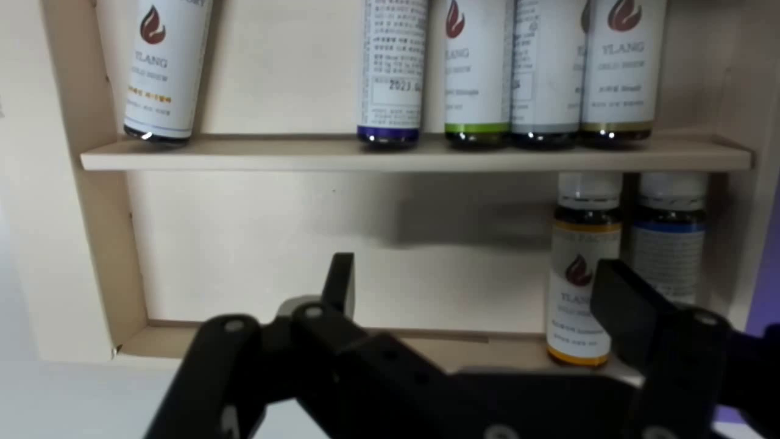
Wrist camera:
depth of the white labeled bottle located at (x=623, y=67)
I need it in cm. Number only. 14.6
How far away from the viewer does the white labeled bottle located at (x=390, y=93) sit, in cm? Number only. 15.6
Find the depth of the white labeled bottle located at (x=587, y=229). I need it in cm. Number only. 16.3
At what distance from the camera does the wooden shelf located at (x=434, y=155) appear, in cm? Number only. 16.0
